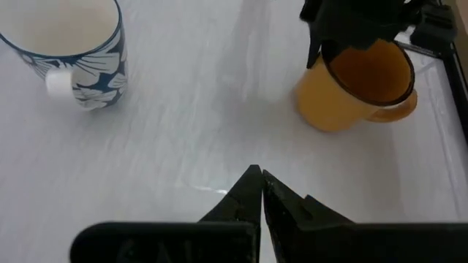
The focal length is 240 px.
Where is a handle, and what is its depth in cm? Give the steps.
Location: (387, 115)
Edge pixels: (377, 122), (417, 99)
Size in pixels = sqrt((417 - 377)^2 + (122 - 99)^2) = 46 px
Real size: about 4.9 cm
Distance from the camera = focal length * real size / size in pixels = 240 * 4.9 / 46 = 25.6 cm
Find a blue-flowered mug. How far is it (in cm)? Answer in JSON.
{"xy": [63, 33], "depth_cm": 18.7}
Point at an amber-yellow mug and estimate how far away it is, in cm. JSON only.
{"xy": [356, 85], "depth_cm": 30.5}
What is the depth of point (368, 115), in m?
0.258
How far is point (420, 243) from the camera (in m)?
0.035
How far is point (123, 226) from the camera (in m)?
0.037
